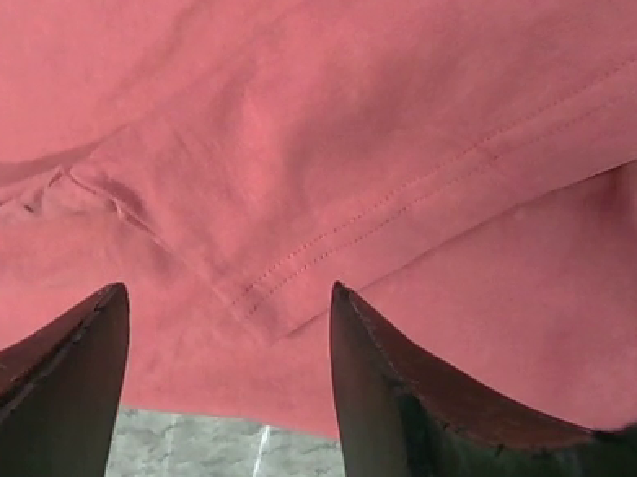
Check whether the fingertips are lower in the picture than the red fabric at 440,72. Yes
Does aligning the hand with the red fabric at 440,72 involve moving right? Yes
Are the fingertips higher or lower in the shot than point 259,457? Higher
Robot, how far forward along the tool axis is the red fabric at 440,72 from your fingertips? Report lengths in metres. 0.076 meters
